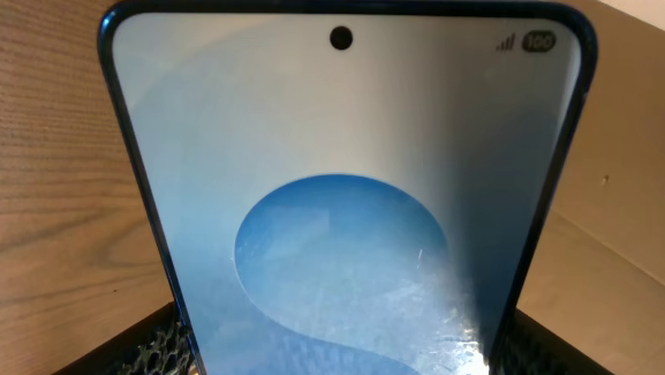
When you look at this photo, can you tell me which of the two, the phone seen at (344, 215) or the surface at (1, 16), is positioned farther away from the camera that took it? surface at (1, 16)
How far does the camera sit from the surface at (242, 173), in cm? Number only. 7.1
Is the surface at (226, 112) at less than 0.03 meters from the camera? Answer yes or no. no
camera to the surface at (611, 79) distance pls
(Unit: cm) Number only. 74.4
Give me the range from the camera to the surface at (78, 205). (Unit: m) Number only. 0.232
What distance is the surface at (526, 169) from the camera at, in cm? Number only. 6.5
